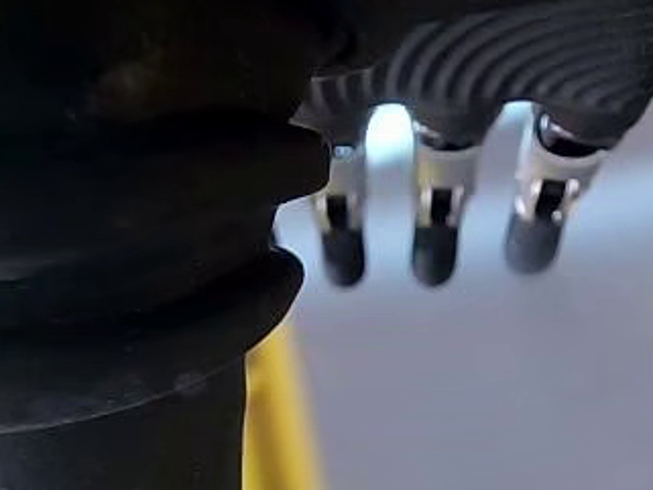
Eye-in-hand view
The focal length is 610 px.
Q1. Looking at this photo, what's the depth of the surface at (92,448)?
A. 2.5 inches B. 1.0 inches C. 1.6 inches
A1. A. 2.5 inches

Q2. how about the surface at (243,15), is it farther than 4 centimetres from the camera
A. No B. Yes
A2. B. Yes

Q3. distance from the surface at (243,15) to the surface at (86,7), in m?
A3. 0.013 metres

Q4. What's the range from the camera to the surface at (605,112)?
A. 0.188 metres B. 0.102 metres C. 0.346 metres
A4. B. 0.102 metres

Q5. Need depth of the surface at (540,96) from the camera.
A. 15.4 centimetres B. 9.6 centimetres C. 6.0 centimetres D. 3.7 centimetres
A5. B. 9.6 centimetres

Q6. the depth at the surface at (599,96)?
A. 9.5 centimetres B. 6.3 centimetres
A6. A. 9.5 centimetres

